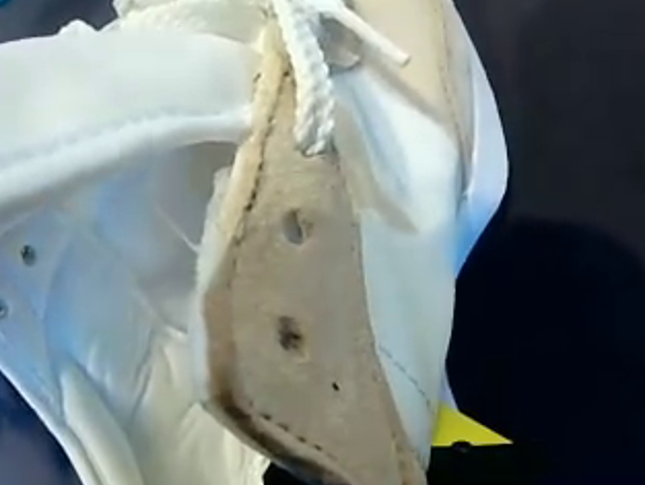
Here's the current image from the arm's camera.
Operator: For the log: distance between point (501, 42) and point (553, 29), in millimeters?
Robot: 24 millimetres
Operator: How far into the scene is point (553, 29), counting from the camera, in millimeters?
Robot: 145 millimetres
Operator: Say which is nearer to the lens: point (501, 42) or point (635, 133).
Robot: point (635, 133)
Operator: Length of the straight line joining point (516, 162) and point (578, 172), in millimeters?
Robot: 24 millimetres
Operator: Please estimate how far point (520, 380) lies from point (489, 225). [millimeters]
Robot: 57 millimetres
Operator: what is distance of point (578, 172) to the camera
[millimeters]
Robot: 136 millimetres
